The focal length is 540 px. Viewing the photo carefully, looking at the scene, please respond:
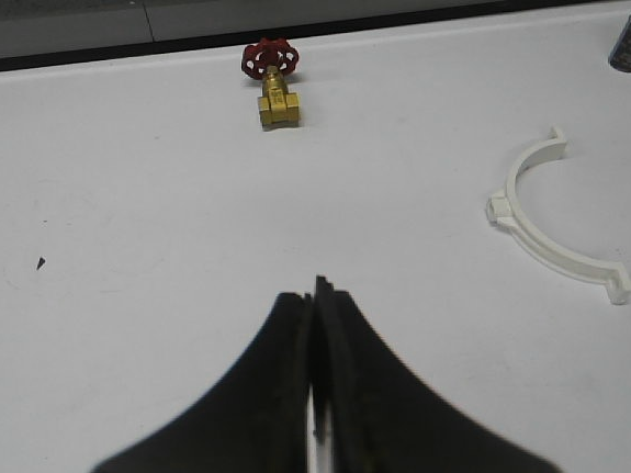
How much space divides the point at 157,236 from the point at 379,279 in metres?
0.17

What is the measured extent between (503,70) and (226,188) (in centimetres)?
28.4

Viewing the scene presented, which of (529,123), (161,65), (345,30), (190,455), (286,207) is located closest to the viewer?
(190,455)

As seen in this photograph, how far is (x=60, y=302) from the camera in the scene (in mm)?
368

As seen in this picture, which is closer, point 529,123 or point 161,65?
point 529,123

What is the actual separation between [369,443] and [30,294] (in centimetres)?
36.6

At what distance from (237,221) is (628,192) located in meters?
0.30

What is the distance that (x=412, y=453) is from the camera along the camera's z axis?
0.209 ft

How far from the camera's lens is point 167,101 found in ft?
1.58

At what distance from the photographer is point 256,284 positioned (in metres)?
0.38

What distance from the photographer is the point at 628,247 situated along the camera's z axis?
0.39 m

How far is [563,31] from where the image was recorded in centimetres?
53.3

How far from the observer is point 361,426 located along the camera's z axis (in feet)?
0.23

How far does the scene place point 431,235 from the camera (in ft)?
1.30

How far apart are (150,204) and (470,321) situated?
24.8cm

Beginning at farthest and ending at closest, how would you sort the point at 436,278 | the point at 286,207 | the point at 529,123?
the point at 529,123
the point at 286,207
the point at 436,278

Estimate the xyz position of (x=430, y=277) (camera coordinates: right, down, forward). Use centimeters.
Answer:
(8.0, 2.8, 37.7)

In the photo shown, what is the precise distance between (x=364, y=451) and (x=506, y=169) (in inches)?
15.86

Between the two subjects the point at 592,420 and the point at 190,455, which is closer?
the point at 190,455

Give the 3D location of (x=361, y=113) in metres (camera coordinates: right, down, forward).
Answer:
(0.041, -0.109, 0.471)

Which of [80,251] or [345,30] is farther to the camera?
[345,30]

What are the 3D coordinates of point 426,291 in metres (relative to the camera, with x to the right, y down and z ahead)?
(0.075, 0.037, 0.370)

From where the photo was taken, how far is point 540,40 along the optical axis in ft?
1.72
